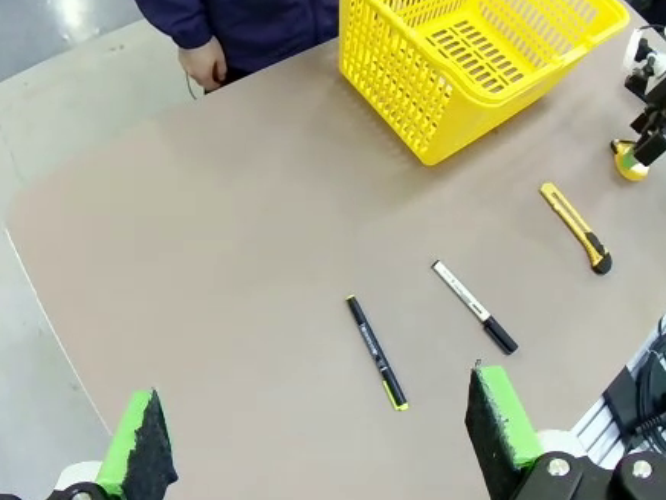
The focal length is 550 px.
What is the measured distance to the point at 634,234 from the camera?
28.44 inches

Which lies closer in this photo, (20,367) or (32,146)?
(20,367)

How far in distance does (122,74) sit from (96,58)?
12.9 cm

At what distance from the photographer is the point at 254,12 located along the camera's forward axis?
80.1 centimetres

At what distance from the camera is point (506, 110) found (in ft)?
2.116

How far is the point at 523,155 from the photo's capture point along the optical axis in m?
0.732

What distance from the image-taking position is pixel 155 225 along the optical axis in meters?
0.590

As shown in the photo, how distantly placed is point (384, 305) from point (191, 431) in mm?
246

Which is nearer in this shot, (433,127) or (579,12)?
(433,127)

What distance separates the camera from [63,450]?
123.3 cm

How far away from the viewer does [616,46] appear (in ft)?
2.941

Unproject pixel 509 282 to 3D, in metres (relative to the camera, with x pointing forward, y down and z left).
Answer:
(0.650, 0.040, -0.215)

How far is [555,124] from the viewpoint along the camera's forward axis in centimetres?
77.2

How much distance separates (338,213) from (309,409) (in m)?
0.227

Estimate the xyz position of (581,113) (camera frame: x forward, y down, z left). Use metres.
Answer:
(0.794, -0.207, -0.395)

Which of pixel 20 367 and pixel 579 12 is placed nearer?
pixel 579 12

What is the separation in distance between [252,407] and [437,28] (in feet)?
1.995
